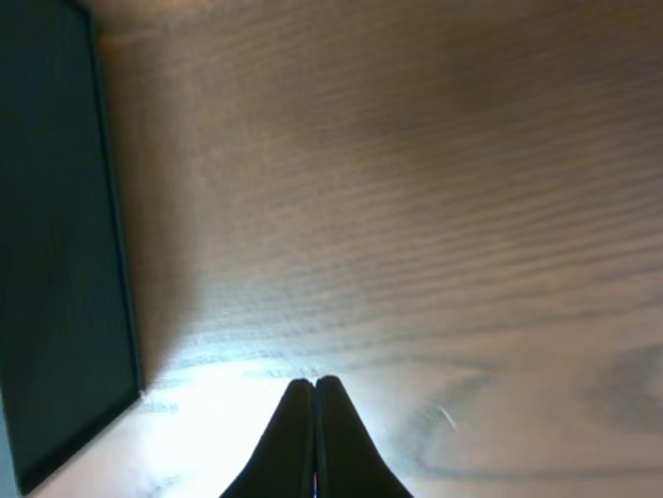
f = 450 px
[request] What's the camera depth reading for the point at (582,174) in centimetres?
[reply] 19.2 cm
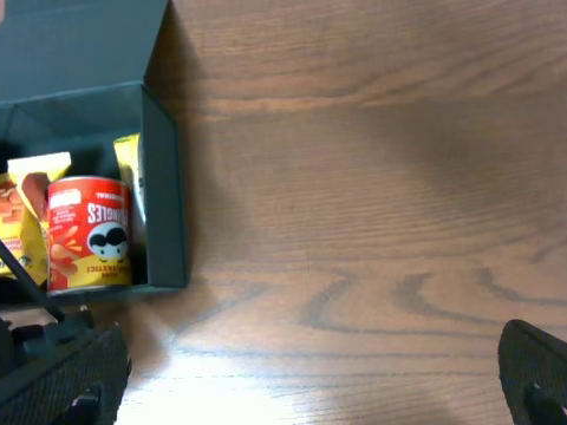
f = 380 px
[request] What's the camera depth reading for the point at (126,53) in centimetres?
[reply] 37.1 cm
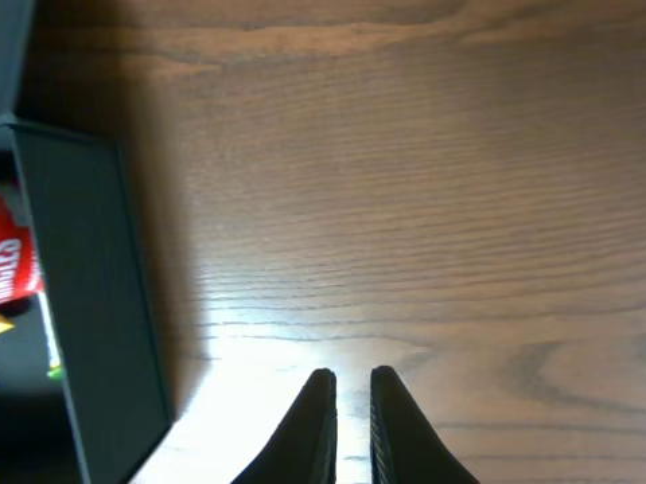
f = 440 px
[request] What's the camera depth reading for the point at (267,457) in centimetres?
[reply] 6.2 cm
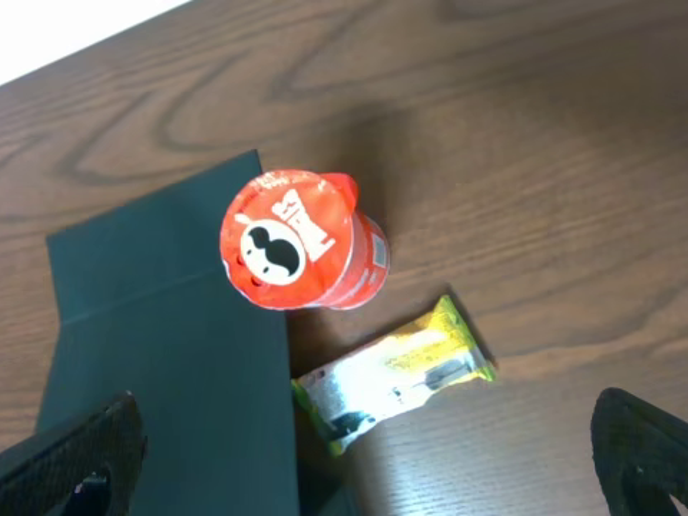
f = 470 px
[request] What's the camera depth reading for the point at (376,187) in centimetres?
[reply] 32.3 cm
